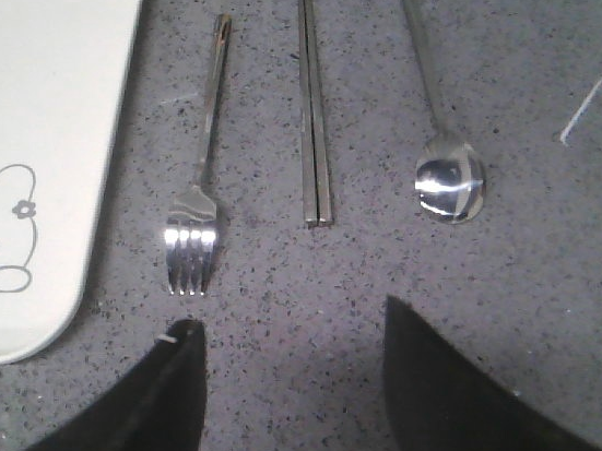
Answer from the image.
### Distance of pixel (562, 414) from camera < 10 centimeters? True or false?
False

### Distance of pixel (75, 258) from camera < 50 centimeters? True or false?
True

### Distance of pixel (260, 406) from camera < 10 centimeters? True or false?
False

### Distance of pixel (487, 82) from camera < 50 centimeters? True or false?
True

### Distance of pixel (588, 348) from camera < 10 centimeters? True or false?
False

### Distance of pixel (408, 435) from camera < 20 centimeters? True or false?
True

